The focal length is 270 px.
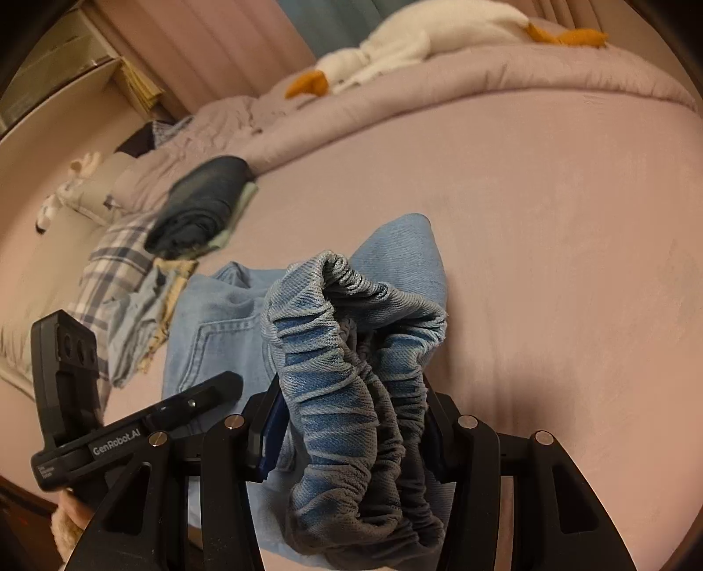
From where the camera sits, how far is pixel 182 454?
2.45 inches

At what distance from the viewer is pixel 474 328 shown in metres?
0.171

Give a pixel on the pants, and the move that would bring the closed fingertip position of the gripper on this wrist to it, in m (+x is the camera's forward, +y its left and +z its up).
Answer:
(219, 316), offset (0.051, 0.097, 0.025)

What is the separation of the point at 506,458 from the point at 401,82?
564 millimetres

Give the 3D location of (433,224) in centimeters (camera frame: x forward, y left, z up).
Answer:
(23.8, -7.7, 7.2)

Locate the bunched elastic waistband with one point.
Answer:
(351, 351)

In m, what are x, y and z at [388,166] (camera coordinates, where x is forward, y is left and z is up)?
(0.334, -0.051, 0.184)

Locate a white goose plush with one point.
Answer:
(421,39)

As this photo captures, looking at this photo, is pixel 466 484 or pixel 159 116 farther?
pixel 159 116

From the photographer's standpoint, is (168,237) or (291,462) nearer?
(291,462)

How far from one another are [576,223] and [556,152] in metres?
0.125

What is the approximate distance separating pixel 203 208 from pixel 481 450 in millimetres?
512

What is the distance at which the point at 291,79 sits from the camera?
0.816 meters

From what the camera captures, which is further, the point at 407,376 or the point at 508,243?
the point at 508,243

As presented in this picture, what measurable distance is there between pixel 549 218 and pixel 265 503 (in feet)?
0.946

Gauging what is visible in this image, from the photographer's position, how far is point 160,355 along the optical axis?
36.7 cm

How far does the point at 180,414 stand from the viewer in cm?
12.8

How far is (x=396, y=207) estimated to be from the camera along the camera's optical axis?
277 mm

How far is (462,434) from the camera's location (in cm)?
7.0

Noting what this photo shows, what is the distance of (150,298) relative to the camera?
39.0 centimetres
